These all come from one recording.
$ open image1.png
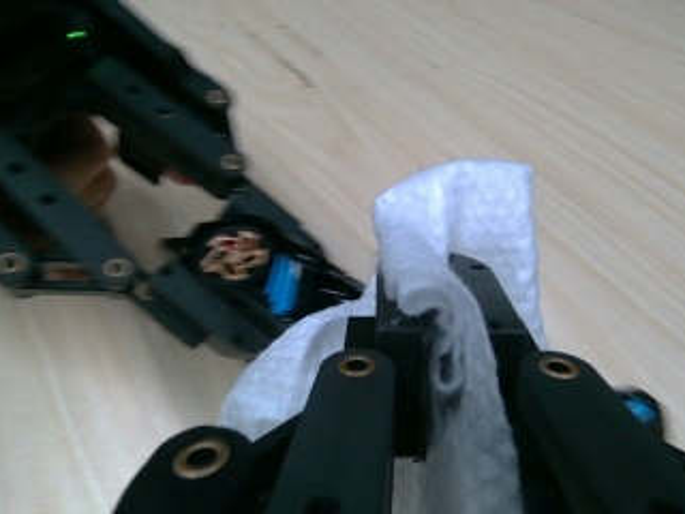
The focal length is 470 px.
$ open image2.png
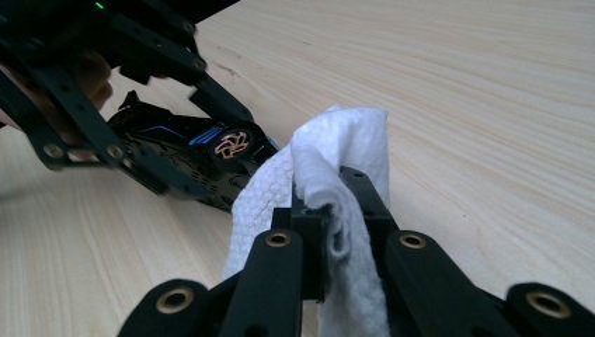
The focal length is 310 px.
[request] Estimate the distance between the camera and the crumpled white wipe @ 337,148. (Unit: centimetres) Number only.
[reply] 10.0
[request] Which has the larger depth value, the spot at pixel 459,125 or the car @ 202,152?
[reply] spot at pixel 459,125
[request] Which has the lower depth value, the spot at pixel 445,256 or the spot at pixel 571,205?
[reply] spot at pixel 445,256
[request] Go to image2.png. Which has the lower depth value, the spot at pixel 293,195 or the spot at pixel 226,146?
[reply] spot at pixel 293,195
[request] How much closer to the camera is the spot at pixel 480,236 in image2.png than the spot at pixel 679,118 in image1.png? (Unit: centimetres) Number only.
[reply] 11.3
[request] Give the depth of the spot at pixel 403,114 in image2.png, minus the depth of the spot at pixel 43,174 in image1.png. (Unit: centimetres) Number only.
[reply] 9.3
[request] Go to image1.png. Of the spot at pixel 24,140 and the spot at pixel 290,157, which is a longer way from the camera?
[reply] spot at pixel 290,157
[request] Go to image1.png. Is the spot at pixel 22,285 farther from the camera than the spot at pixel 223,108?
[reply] no
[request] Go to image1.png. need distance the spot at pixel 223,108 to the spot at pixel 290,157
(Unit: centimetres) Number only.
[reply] 10.9
